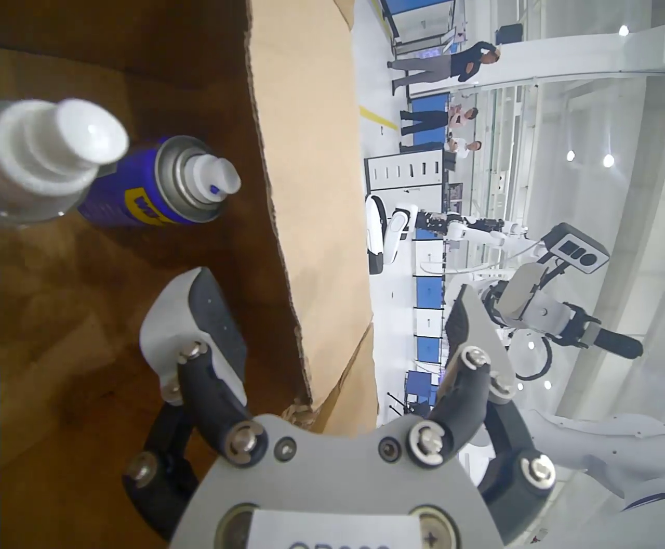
Operator: Which image direction, left or right, takes a centred tool toward the white pump cap at (x=211, y=178)?
(A) left
(B) right
Robot: A
Operator: Would nudging the camera leftward bring the white pump cap at (x=211, y=178) closer to the middle of the view?
(A) yes
(B) no
Robot: A
Operator: Does a rightward nudge carry the box at (x=215, y=71) toward the centre or away from the centre of the image?
(A) away from the centre
(B) toward the centre
Robot: B
Operator: Does hugging the right side of the frame give less or more clearance from the box at (x=215, y=71) than hugging the left side?
(A) more
(B) less
Robot: A
